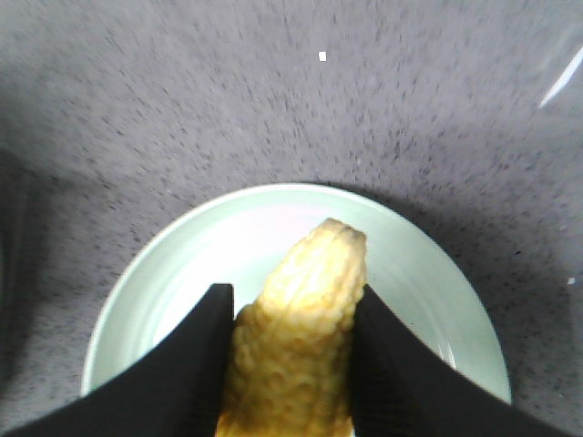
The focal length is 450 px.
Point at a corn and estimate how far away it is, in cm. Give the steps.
Position in the image: (286, 387)
Endpoints: (235, 324), (350, 334)
Apparent size = √((350 - 235)² + (334 - 324)²) = 115 px
Physical size ≈ 2.5 cm
Distance = focal length × physical size / apparent size = 450 × 2.5 / 115 = 9.8 cm
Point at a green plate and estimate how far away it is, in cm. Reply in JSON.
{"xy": [233, 238], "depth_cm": 22.9}
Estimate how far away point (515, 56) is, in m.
0.246
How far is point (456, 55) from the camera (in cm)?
25.0
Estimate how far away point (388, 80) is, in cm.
25.0
